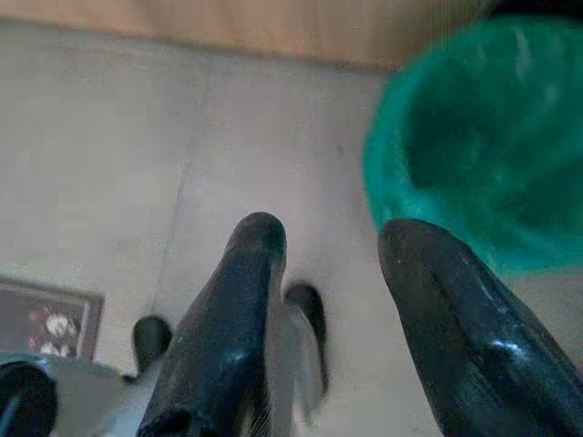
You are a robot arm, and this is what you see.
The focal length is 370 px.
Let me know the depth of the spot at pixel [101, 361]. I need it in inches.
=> 25.6 inches, roughly.
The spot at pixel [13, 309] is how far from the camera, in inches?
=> Around 27.0 inches.
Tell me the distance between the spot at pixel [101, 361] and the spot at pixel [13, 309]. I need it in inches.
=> Somewhere around 8.1 inches.
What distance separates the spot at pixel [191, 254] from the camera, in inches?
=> Roughly 25.6 inches.
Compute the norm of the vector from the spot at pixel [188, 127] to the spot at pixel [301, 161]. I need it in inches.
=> The distance is about 8.8 inches.
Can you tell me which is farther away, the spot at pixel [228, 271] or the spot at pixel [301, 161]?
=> It would be the spot at pixel [301, 161].
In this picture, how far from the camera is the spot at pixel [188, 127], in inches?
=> It's about 26.8 inches away.
